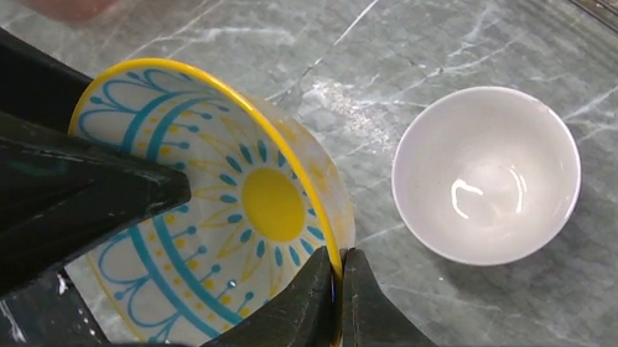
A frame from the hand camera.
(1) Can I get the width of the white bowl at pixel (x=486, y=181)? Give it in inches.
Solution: 4.5 in.
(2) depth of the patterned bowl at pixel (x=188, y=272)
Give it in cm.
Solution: 20.3 cm.
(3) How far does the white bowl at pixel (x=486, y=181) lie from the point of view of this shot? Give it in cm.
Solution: 34.4 cm.
